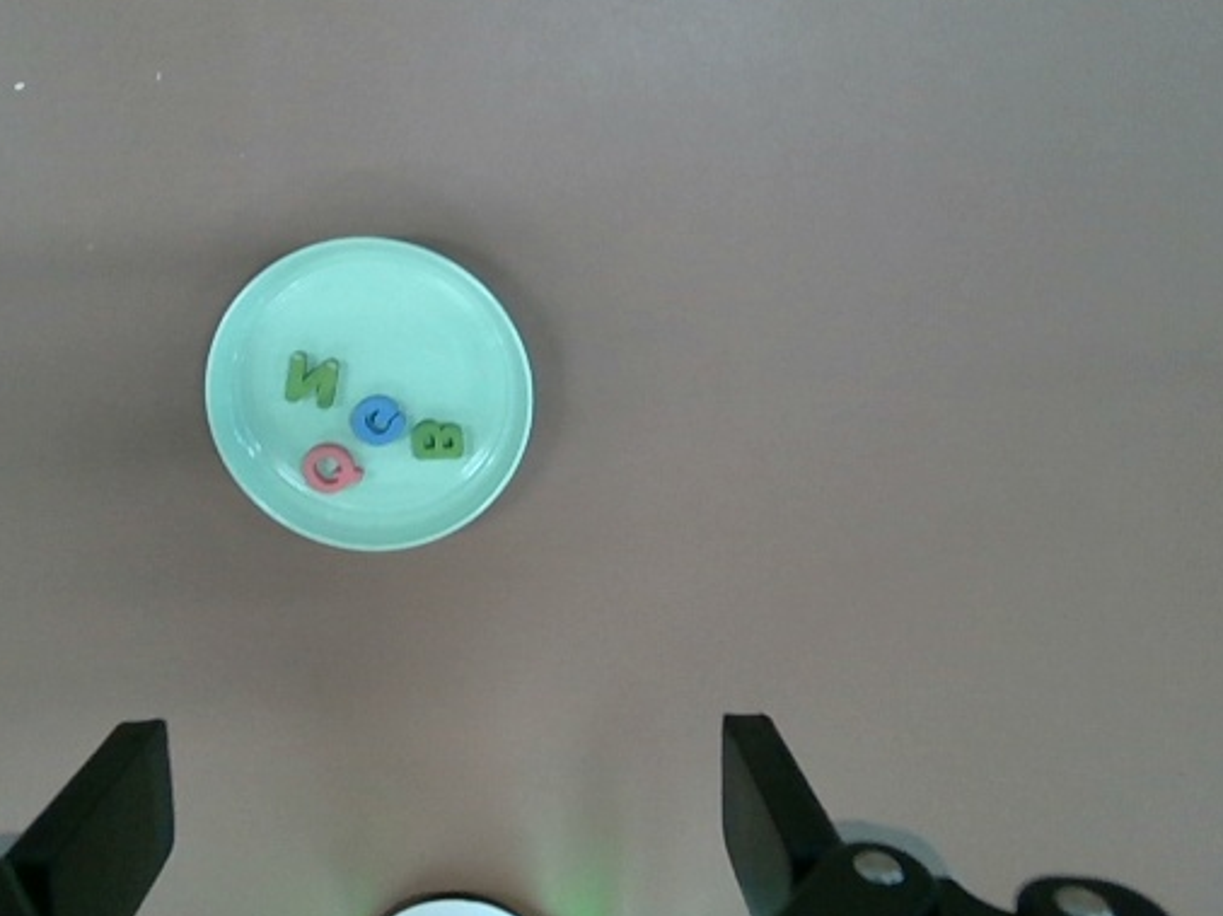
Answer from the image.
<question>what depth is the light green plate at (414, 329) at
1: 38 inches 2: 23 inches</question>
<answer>2</answer>
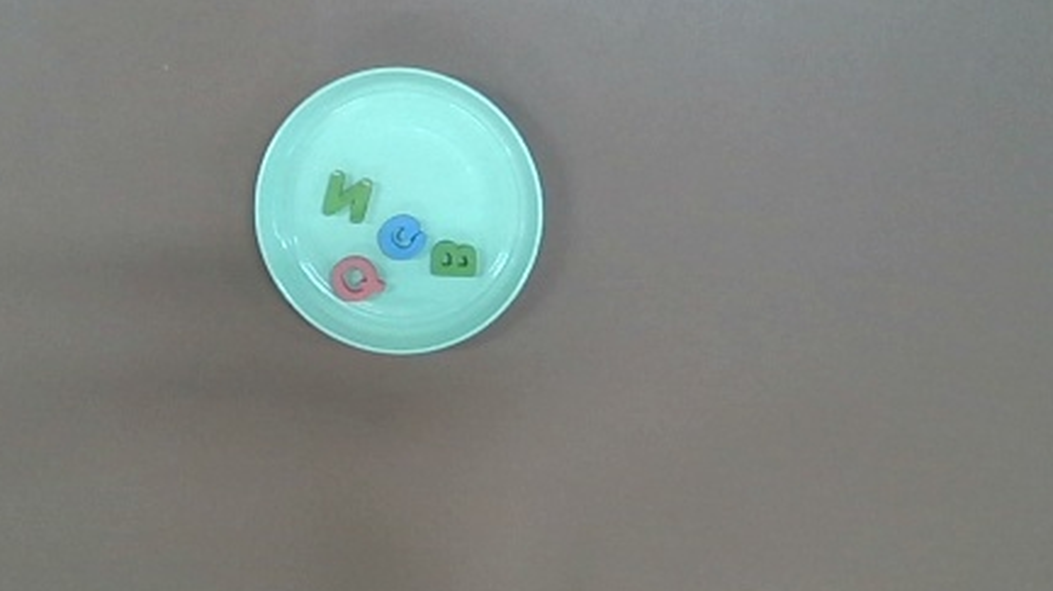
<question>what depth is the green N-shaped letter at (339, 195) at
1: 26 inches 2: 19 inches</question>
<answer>1</answer>
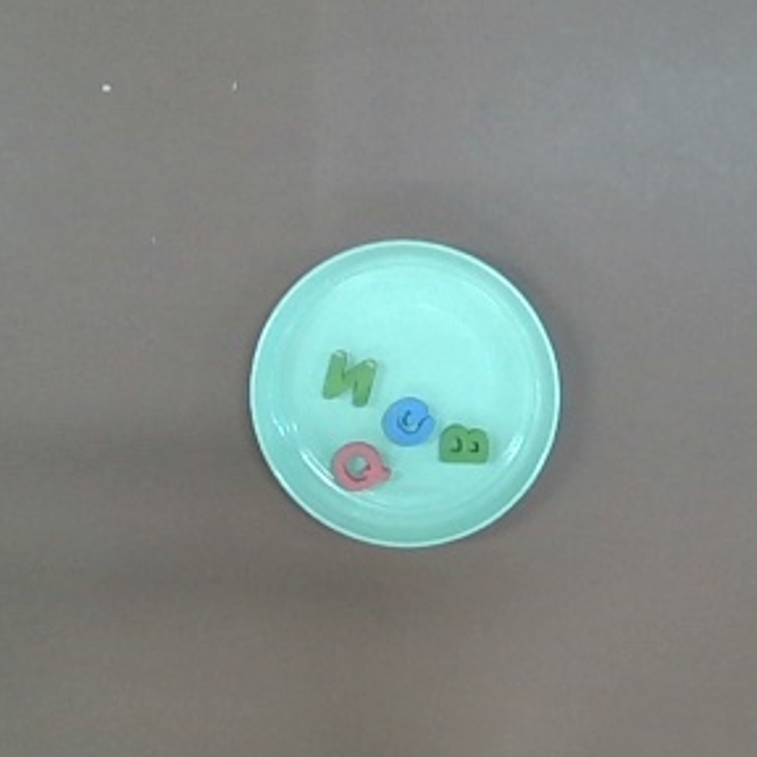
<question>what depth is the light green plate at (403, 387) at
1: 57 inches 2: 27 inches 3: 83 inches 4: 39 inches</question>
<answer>2</answer>
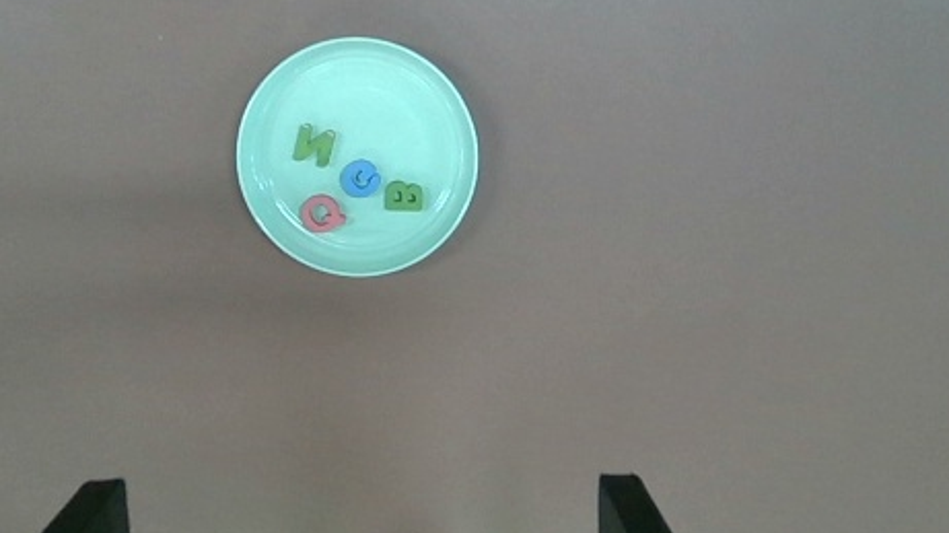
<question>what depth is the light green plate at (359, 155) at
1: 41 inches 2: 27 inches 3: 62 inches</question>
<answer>2</answer>
